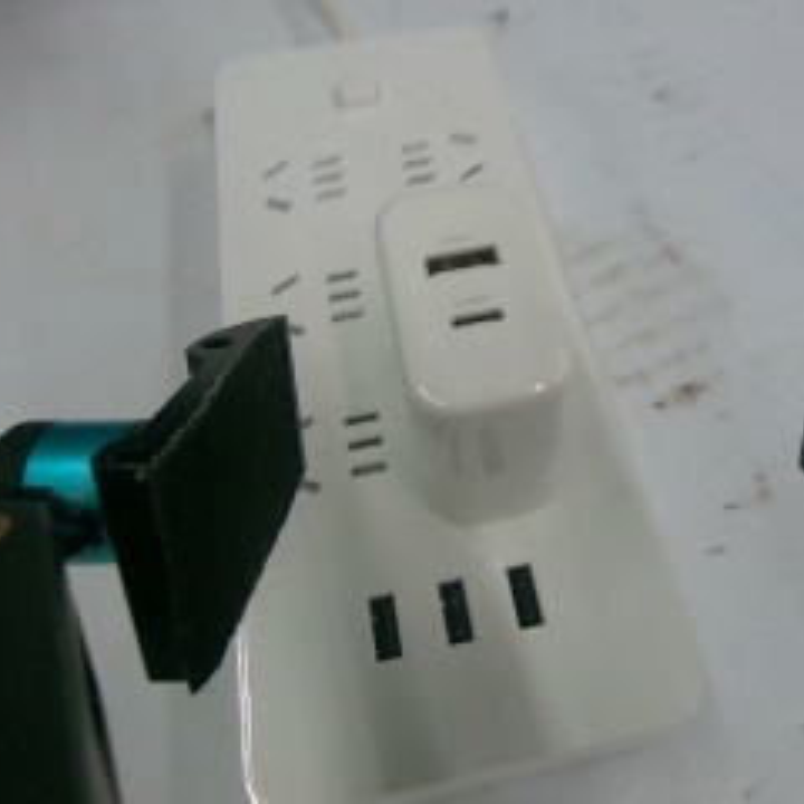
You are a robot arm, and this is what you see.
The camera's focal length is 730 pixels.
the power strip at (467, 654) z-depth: 5 inches
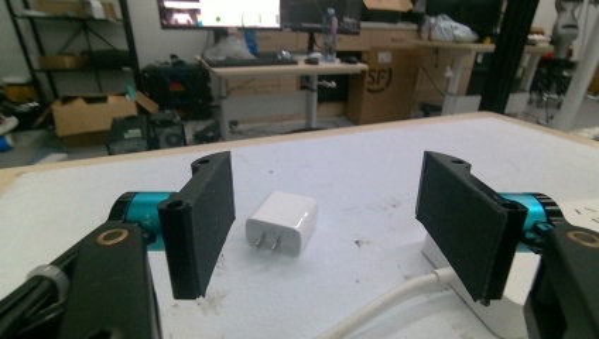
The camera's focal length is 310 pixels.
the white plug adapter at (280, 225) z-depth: 9 inches
